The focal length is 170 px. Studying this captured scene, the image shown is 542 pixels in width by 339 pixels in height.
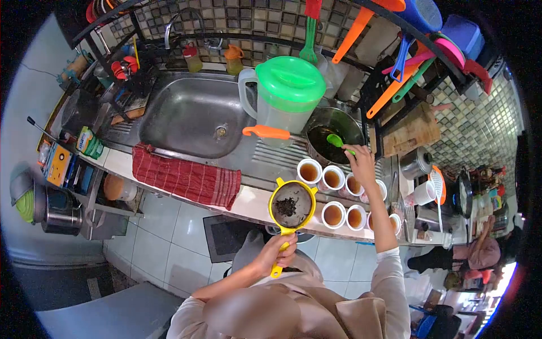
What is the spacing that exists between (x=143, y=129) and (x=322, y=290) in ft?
2.634

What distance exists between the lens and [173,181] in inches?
19.40

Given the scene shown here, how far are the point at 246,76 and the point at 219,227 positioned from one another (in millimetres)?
1146

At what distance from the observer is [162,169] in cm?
49.6

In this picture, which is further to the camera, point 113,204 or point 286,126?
point 113,204

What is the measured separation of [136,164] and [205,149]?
27.6cm

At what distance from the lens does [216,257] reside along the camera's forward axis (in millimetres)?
1209

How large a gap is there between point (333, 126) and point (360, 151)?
187 mm

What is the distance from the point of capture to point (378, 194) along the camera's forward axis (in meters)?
0.363

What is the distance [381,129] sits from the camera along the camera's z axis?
0.418m

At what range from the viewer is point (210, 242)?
1.248 m

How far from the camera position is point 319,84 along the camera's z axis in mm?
333

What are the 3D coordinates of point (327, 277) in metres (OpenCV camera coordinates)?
(0.536, 0.861, 1.204)

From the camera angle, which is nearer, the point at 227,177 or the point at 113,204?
the point at 227,177

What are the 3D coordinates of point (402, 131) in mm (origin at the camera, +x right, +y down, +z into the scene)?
(385, -120, 359)

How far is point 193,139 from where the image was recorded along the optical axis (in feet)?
2.180

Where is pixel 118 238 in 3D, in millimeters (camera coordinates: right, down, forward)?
(-1431, 630, 1159)

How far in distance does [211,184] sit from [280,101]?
0.996 ft

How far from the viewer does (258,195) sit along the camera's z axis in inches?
19.23

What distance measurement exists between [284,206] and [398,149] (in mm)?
355
